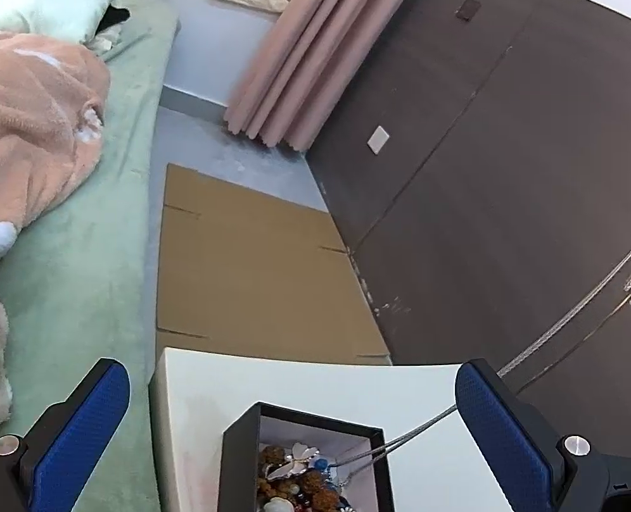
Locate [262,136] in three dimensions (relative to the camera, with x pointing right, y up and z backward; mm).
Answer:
(-223, 513, -1609)

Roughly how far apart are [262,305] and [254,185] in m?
0.578

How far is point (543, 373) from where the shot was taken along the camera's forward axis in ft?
2.393

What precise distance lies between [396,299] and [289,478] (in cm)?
96.4

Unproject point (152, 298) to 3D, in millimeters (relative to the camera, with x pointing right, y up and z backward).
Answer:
(-372, -99, -835)

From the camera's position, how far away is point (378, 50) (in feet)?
4.937

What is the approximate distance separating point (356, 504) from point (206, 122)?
5.356ft

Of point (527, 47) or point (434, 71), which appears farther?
point (434, 71)

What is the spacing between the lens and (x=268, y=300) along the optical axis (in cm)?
104.1

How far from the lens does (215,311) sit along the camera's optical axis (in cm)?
91.0

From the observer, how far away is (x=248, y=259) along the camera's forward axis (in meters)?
1.108

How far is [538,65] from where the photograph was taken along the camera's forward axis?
2.799ft

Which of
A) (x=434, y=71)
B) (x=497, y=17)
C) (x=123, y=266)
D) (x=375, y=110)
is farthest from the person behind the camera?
(x=375, y=110)

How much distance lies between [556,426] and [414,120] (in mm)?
1031

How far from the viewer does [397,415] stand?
0.367 m

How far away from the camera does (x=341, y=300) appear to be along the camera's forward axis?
120.3 cm

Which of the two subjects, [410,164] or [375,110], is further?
[375,110]

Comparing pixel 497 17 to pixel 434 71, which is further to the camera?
pixel 434 71

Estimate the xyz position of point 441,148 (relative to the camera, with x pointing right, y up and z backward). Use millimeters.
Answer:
(391, 328, -1128)

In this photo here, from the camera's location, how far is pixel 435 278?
106.0cm

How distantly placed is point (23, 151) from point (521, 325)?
95.1 centimetres

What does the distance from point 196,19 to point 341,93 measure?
68.5cm

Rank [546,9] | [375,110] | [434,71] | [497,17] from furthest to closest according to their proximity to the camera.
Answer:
[375,110] → [434,71] → [497,17] → [546,9]
